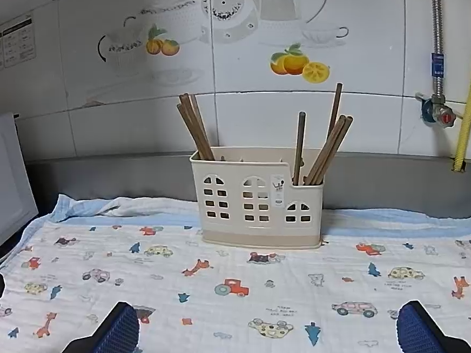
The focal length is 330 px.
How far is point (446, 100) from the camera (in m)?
0.513
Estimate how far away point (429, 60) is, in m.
0.485
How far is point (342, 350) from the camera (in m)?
0.337
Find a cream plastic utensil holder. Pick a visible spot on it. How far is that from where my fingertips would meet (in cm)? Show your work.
Where the fingertips would meet: at (268, 305), depth ~ 12.9 cm
Cream plastic utensil holder: at (249, 203), depth ~ 48.8 cm
Ahead = object depth - fingertip depth = 48.8 - 12.9 = 35.9 cm
Right of the fingertips ~ -2.4 cm
Down from the fingertips ~ -5.1 cm
Straight-line distance = sqrt(ahead**2 + right**2 + down**2) = sqrt(35.9**2 + (-2.4)**2 + (-5.1)**2) = 36.3 cm
